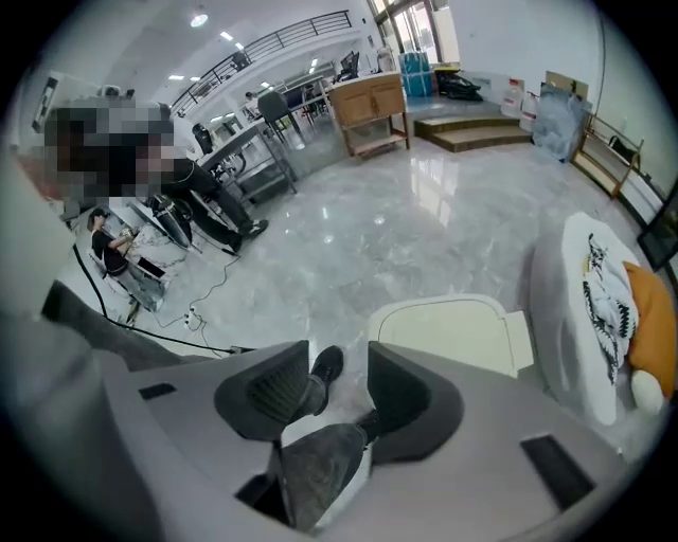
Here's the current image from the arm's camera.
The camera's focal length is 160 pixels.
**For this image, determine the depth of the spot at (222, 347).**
about 87.3 centimetres

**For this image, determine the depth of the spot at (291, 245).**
about 113.4 centimetres

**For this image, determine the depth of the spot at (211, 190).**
about 96.1 centimetres

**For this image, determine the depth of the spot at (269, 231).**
about 134.9 centimetres

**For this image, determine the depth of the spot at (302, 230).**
about 118.5 centimetres

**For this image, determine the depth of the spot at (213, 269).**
about 140.8 centimetres

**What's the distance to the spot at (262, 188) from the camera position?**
about 155.6 centimetres

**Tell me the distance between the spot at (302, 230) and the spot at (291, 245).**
about 14.5 centimetres

